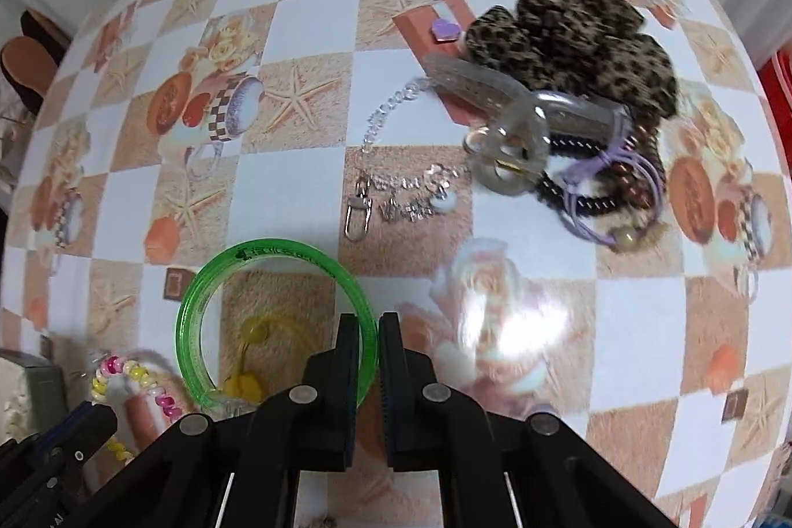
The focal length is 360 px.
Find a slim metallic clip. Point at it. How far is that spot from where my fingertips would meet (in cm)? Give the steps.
Where the fingertips would meet: pixel (368, 333), depth ≈ 12.9 cm
Slim metallic clip: pixel (360, 203), depth ≈ 17.6 cm
Ahead = object depth - fingertip depth = 17.6 - 12.9 = 4.7 cm
Right of the fingertips ≈ -0.4 cm
Down from the fingertips ≈ -5.3 cm
Straight-line distance = √(ahead² + right² + down²) = √(4.7² + (-0.4)² + (-5.3)²) = 7.1 cm
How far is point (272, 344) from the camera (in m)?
0.169
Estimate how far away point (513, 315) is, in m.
0.152
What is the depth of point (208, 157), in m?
0.200
